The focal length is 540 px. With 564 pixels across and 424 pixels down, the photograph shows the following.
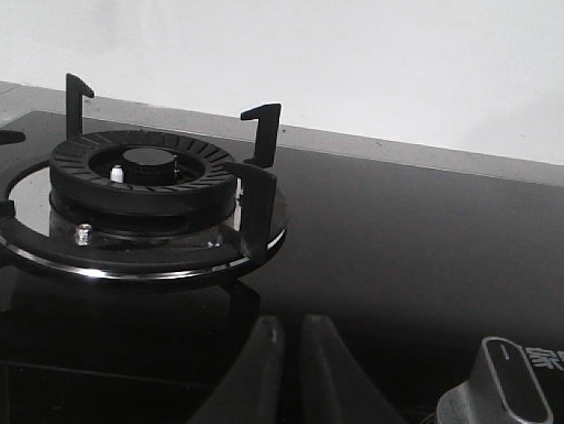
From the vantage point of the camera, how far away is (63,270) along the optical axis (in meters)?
0.26

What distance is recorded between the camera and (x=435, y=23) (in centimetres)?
54.2

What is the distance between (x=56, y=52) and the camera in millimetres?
575

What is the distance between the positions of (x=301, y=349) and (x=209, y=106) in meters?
0.51

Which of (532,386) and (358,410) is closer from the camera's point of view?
(358,410)

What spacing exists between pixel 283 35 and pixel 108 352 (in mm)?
415

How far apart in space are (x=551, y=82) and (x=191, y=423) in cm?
59.0

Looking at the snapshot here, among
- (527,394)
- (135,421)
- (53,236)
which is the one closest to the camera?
(527,394)

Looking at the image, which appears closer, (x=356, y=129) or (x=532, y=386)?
(x=532, y=386)

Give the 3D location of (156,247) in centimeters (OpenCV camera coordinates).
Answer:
(-6.5, 1.8, 28.6)

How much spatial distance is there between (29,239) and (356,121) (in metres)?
0.39

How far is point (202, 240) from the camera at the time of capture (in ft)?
0.97

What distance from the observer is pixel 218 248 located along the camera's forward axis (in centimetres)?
28.9

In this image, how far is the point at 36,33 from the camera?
0.57 metres

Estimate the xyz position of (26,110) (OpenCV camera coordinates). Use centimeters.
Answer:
(-23.7, -9.4, 51.3)

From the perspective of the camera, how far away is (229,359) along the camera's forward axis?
8.86 inches

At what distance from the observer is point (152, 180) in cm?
31.8

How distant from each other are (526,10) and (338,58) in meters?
0.19

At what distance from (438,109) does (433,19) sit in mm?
93

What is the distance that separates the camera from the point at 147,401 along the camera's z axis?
199 millimetres

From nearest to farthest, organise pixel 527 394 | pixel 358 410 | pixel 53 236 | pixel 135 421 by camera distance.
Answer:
pixel 358 410 < pixel 527 394 < pixel 135 421 < pixel 53 236

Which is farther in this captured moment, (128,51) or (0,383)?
(128,51)

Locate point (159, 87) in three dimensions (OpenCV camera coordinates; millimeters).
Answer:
(-131, -133, 583)
